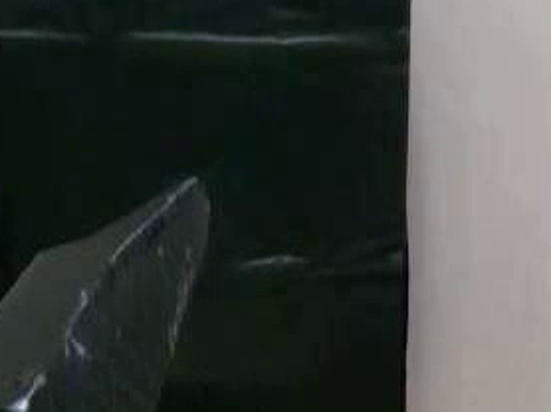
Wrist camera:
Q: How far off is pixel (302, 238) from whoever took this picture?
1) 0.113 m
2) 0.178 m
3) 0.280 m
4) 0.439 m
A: 4
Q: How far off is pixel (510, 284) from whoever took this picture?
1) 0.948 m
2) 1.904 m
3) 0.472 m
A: 3
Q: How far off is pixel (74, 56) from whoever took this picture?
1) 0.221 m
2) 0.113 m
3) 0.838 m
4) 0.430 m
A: 4
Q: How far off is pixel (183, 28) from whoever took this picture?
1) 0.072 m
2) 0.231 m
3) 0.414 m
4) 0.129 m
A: 3
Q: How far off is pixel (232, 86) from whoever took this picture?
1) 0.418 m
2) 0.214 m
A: 1
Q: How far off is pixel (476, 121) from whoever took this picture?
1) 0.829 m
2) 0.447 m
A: 2
